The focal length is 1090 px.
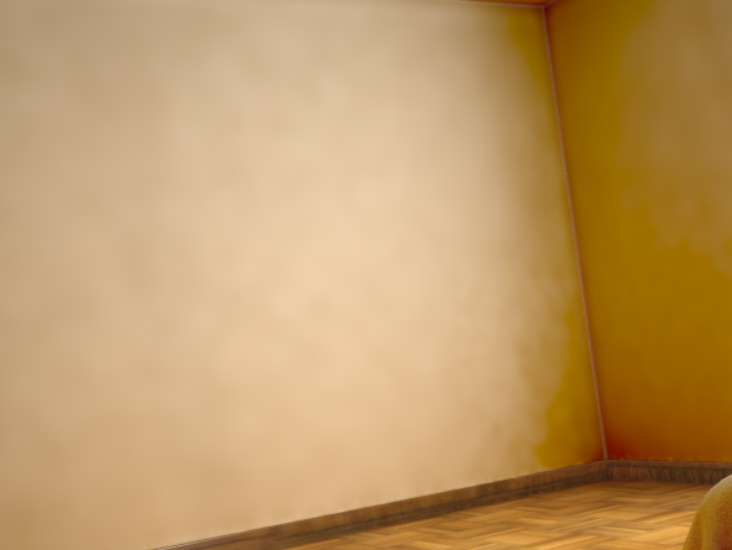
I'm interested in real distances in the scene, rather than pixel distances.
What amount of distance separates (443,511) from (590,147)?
1941 millimetres

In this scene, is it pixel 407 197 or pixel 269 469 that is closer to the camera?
pixel 269 469

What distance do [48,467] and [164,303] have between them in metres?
0.80

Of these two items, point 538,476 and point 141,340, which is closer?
point 141,340

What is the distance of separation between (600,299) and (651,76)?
1144 mm

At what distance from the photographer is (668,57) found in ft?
16.3

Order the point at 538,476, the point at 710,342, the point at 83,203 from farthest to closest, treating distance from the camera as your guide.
the point at 538,476
the point at 710,342
the point at 83,203

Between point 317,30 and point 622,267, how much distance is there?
1867mm

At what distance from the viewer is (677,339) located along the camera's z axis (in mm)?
5048

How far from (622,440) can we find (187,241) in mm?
2387

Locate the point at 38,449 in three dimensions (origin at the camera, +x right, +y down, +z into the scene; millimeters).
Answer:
(-1258, 668, 4219)

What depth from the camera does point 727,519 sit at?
230 centimetres

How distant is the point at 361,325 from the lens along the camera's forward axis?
496 cm

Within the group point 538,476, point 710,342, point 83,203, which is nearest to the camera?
point 83,203

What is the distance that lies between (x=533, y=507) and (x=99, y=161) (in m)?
2.41

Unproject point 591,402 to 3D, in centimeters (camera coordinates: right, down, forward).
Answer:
(115, 64, 554)

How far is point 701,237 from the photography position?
16.0ft

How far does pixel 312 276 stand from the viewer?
4873mm

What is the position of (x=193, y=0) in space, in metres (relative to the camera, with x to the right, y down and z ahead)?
(-0.76, -1.20, 4.77)

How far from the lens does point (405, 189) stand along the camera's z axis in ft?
17.0

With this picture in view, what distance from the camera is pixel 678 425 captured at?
5.08 metres

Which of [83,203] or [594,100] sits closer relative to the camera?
[83,203]

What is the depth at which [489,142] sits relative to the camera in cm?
544
